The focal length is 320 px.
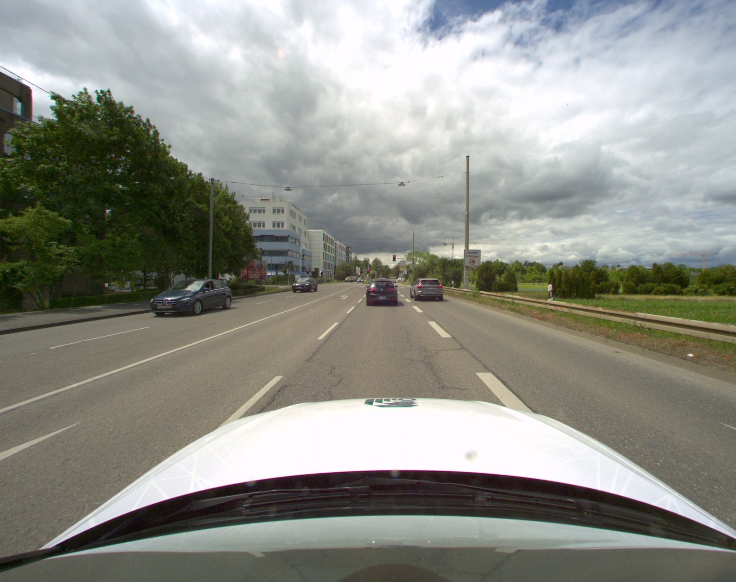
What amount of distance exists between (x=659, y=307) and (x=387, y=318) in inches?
1252

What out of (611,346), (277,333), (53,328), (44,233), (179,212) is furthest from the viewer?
(179,212)

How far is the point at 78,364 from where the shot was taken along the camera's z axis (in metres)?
6.28

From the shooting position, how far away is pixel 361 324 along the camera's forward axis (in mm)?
10371

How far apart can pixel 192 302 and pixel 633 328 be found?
15.5 meters

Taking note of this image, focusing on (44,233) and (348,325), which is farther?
(44,233)

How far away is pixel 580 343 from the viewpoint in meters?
6.87

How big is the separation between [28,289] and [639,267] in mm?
66834

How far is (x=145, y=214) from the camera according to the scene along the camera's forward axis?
1940 cm

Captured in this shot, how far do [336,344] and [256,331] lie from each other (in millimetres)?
3186

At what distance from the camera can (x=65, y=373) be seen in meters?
5.68

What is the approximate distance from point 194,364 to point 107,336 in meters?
5.27

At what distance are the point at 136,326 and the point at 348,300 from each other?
41.8 ft

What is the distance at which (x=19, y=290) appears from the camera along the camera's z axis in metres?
15.6

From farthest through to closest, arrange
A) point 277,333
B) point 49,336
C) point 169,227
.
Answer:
point 169,227 > point 49,336 > point 277,333

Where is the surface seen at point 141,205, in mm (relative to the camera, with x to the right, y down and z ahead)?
(-13417, -5031, 19553)

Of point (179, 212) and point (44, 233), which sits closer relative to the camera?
point (44, 233)

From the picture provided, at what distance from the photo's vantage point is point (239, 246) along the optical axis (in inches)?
1471

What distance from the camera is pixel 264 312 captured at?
1480 centimetres

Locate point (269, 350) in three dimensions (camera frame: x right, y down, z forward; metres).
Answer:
(-2.10, 1.25, 7.05)

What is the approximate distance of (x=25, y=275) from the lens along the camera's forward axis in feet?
52.0

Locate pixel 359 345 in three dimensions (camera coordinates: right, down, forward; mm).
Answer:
(-159, 1208, 7294)

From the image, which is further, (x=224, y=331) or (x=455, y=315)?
(x=455, y=315)
